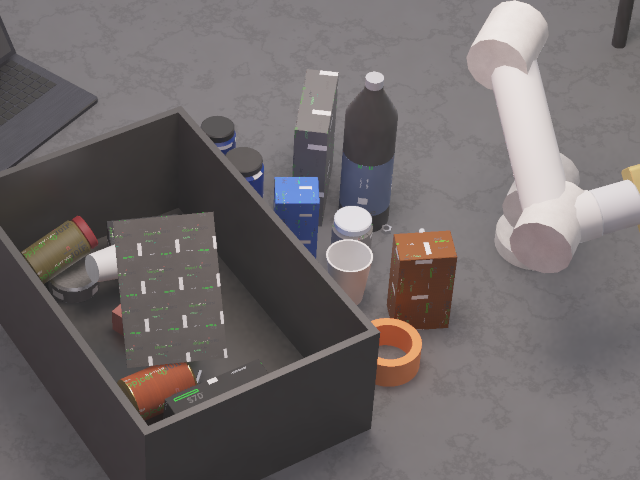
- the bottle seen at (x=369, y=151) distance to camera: 3.35m
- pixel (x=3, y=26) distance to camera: 3.75m
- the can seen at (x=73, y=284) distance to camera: 3.31m
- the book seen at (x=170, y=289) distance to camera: 3.13m
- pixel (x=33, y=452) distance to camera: 3.10m
